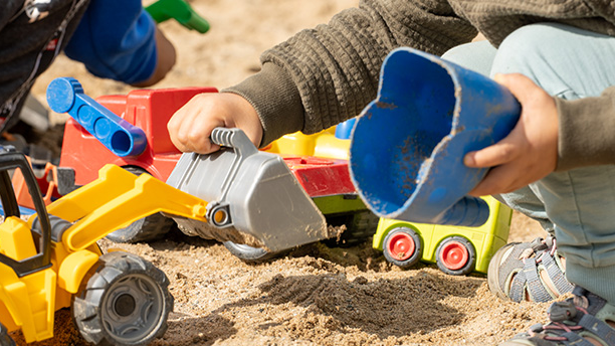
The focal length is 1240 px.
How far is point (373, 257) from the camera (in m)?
1.095
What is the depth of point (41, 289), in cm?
81.8
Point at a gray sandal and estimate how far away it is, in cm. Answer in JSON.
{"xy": [527, 272], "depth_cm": 95.7}
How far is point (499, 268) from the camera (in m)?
0.983
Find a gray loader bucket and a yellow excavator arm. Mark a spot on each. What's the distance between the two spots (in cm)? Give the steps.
Gray loader bucket: pixel (248, 196), depth ≈ 83.5 cm
Yellow excavator arm: pixel (120, 205), depth ≈ 84.0 cm
Offset in the image plane ≈ 8.7 cm
Depth offset = 84.0 − 83.5 = 0.5 cm
Total distance = √(offset in the image plane² + depth offset²) = √(8.7² + 0.5²) = 8.7 cm
